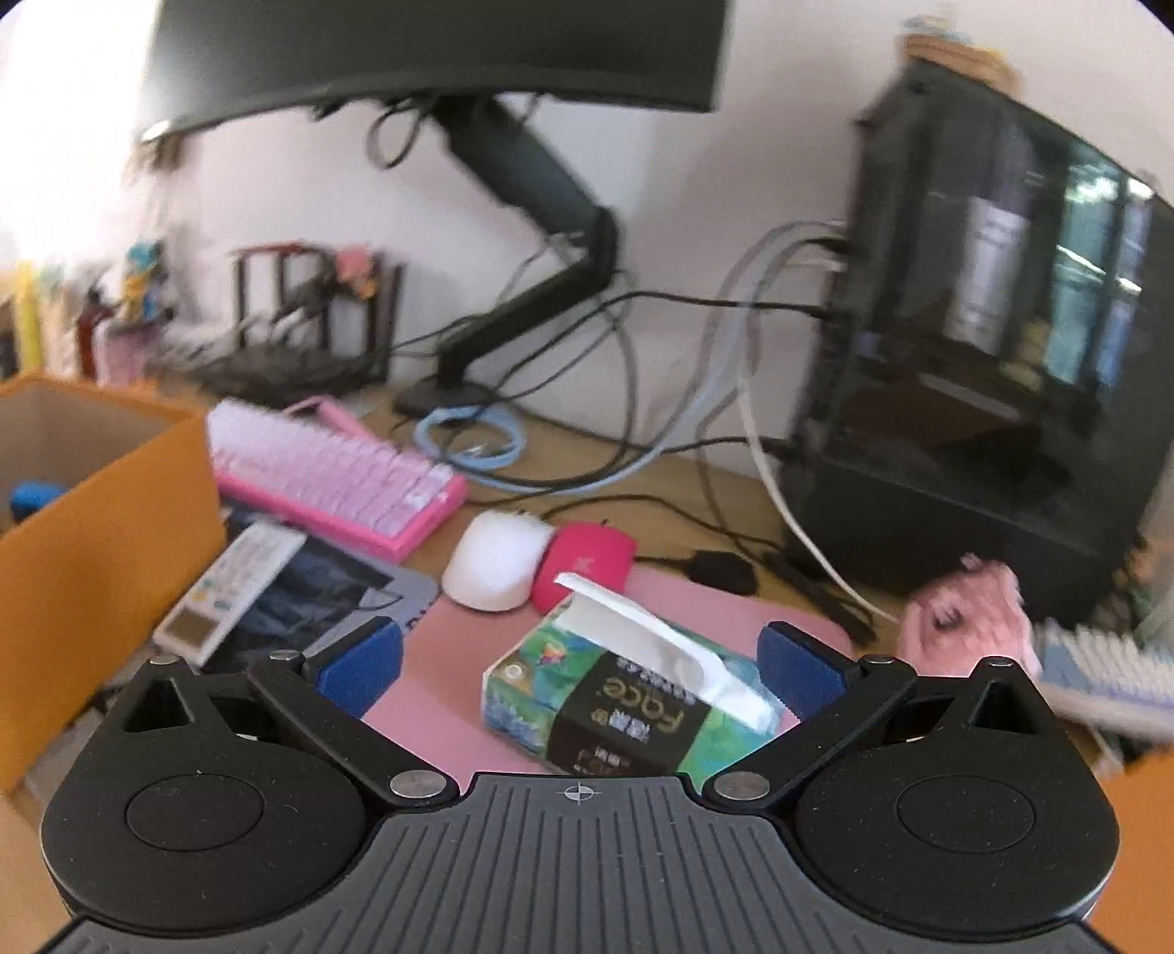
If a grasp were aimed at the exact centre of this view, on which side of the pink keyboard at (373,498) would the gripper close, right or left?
Right

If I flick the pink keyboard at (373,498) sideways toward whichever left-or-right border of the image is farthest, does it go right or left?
Right

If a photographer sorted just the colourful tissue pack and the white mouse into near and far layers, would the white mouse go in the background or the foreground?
The background

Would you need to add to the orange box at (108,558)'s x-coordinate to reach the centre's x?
Yes

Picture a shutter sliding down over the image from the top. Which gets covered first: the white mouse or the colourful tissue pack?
The white mouse

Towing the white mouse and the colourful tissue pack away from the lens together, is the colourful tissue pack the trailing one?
Yes

